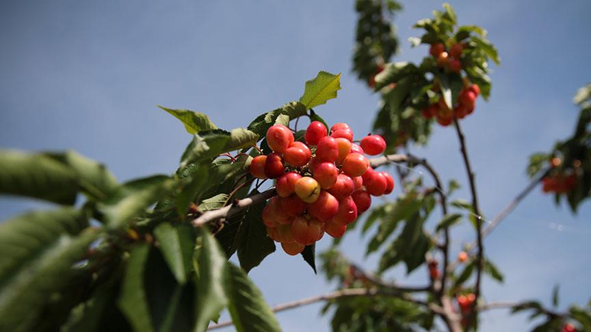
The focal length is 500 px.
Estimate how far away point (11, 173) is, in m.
0.320
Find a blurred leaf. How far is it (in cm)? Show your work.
Pixel: (176, 249)
Endpoints: (169, 223), (185, 282)
Span in the image = sqrt((185 - 169)^2 + (282 - 223)^2) = 61 px
Actual span ≈ 4.5 cm
Distance = focal length * actual span / span in the image = 500 * 4.5 / 61 = 36.9 cm
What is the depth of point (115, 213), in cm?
34.5
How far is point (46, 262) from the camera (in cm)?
31.8
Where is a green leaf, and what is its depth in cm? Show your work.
Pixel: (134, 199)
Endpoints: (104, 216), (171, 179)
Span in the image = sqrt((171 - 104)^2 + (216 - 179)^2) = 77 px
Actual span ≈ 5.5 cm
Distance = focal length * actual span / span in the image = 500 * 5.5 / 77 = 35.7 cm
